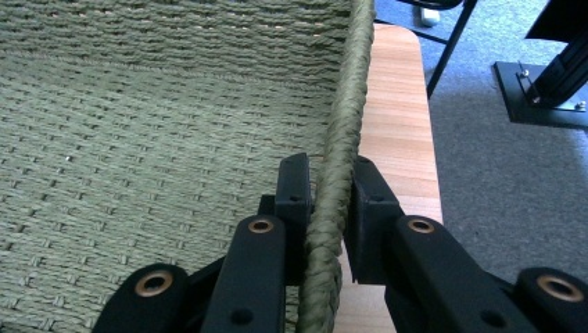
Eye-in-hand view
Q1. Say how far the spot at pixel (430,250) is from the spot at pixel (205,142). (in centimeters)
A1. roughly 18.2 cm

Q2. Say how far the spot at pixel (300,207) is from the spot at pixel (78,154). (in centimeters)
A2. roughly 20.5 cm

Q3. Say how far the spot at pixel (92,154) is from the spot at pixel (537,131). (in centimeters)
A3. roughly 126.3 cm

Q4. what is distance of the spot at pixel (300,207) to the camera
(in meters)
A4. That's 0.079 m.

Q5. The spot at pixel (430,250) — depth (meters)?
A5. Maybe 0.063 m.

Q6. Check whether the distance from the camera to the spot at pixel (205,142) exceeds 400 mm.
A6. no

